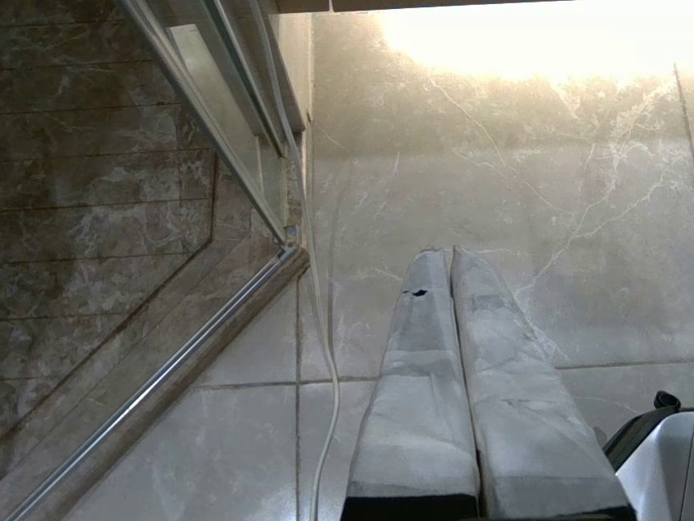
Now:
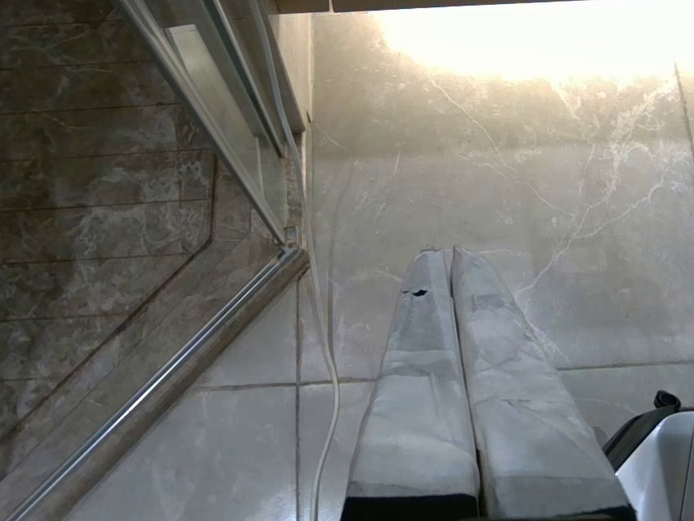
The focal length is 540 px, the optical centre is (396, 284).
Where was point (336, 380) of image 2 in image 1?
[336, 379]
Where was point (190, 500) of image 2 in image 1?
[191, 498]
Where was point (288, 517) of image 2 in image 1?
[288, 515]
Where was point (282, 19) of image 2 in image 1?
[282, 19]
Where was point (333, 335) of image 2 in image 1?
[333, 334]
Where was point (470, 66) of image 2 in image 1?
[469, 65]
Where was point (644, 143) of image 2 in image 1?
[643, 142]
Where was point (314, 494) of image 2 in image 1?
[314, 492]
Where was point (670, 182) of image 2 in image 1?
[669, 181]
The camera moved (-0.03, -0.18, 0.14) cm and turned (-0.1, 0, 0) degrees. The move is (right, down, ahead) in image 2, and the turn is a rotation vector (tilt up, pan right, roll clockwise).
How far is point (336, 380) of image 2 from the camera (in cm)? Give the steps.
Same point in image 1: (336, 379)
Lens distortion: small
Without the rotation = (336, 379) rotated by (0.1, 0, 0) degrees = (336, 378)
Disparity in y = 378 - 380 = -2 px, too small to triangulate
Depth by eye ≈ 62.3 cm
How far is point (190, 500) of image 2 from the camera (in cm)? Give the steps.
Same point in image 1: (191, 498)
Lens distortion: small
Without the rotation = (191, 498) rotated by (0.1, 0, 0) degrees = (191, 497)
Disparity in y = 497 - 500 = -3 px, too small to triangulate
Depth by eye ≈ 57.8 cm
